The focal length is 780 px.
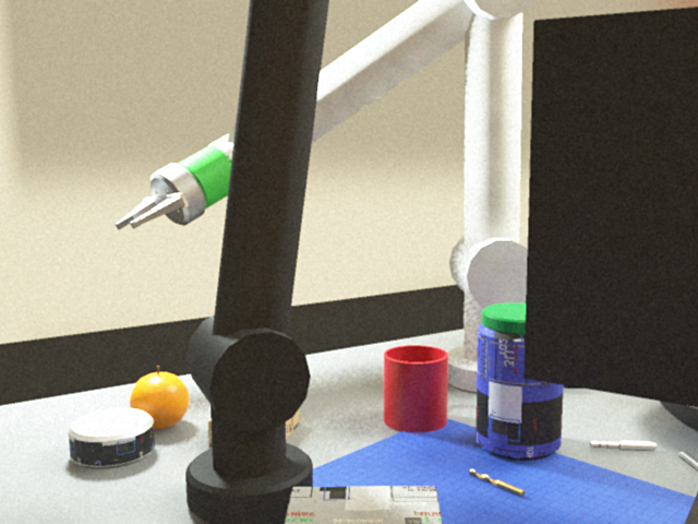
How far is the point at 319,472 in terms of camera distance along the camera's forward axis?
77.0 centimetres

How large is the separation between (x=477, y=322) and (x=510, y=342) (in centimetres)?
23.4

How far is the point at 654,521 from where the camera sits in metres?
0.664

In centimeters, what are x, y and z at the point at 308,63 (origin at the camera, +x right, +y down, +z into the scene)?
(-3.4, -16.3, 64.4)

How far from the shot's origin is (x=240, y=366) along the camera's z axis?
643 millimetres

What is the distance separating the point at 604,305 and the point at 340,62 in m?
0.496

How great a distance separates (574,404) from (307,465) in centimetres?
39.8

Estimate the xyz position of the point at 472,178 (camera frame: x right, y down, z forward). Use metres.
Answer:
(0.155, -0.104, 0.975)

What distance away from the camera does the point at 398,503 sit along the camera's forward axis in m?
0.604

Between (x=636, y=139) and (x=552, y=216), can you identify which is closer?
(x=636, y=139)

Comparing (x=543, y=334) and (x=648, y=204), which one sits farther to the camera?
(x=543, y=334)

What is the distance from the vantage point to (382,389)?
1.015 meters

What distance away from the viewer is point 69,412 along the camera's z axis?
3.111 feet

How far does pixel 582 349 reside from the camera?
0.693 meters

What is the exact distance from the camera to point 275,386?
65.8 centimetres

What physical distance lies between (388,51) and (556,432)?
1.632 ft
